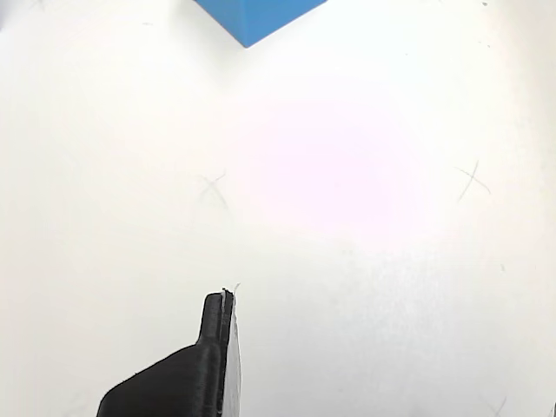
The picture puts the spot at (389, 291) at a depth of 21.8cm.
Along the camera's viewing axis, the spot at (316, 102) is 25.0cm out.
Measured from the camera, the spot at (29, 248) is 22.4cm away.
Between the spot at (439, 23) and the spot at (158, 246), the one lying at greater depth is the spot at (439, 23).
The spot at (59, 354) sits 20.8cm from the camera.
